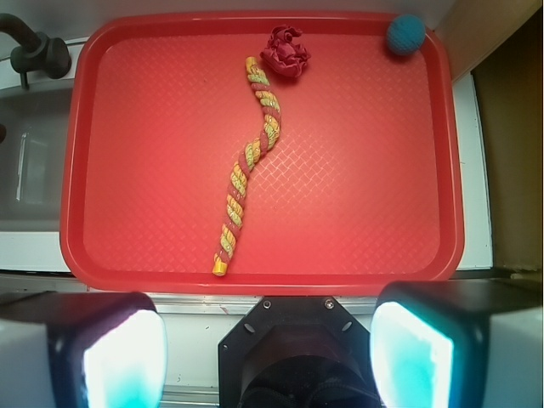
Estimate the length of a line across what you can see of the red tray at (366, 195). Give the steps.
True size ~ 40.2 cm
Edges: (66, 153), (457, 153)
Size in the image = 457 - 66 = 391 px
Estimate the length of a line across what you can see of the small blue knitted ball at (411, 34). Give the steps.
True size ~ 3.9 cm
Edges: (387, 34), (425, 34)
Size in the image = 425 - 387 = 38 px
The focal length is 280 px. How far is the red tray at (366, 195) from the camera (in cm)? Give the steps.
Distance = focal length * true size / size in the image = 280 * 40.2 / 391 = 28.8 cm
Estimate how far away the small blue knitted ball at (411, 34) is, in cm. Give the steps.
Distance = focal length * true size / size in the image = 280 * 3.9 / 38 = 28.7 cm
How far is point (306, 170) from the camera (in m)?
0.284
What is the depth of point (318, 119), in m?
0.289
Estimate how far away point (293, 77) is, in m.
0.293
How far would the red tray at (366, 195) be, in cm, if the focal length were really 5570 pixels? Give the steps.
Distance = focal length * true size / size in the image = 5570 * 40.2 / 391 = 572.7 cm
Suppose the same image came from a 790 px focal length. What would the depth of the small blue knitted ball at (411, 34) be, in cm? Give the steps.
Distance = focal length * true size / size in the image = 790 * 3.9 / 38 = 81.1 cm
